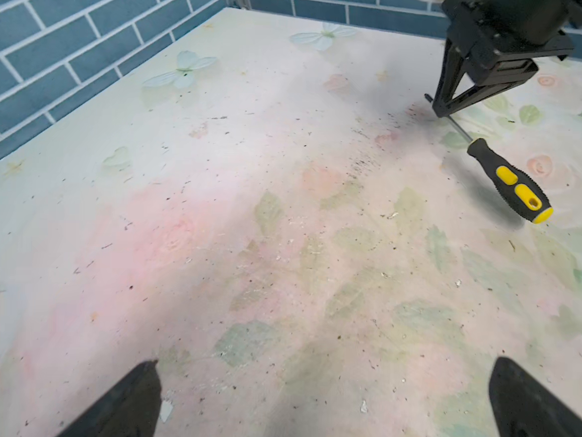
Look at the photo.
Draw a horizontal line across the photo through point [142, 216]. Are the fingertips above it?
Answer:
no
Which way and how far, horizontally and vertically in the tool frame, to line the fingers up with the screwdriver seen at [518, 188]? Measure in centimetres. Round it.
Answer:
right: 17; down: 5
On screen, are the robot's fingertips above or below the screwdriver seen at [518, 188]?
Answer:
below
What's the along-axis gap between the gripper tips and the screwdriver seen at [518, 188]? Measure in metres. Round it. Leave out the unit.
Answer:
0.18
